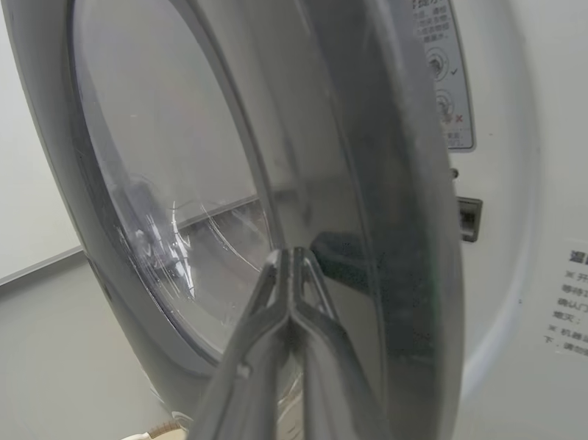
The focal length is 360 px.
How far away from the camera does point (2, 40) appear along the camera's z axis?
0.926 metres

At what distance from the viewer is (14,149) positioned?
3.315 feet

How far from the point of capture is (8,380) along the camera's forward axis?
2.385 ft

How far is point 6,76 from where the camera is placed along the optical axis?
95.4cm

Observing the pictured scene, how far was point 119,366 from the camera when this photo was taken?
2.433ft

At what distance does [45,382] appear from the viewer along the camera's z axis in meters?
0.714

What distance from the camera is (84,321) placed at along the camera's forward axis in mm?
879

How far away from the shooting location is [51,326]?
2.871 feet

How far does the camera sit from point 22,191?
1.053 meters
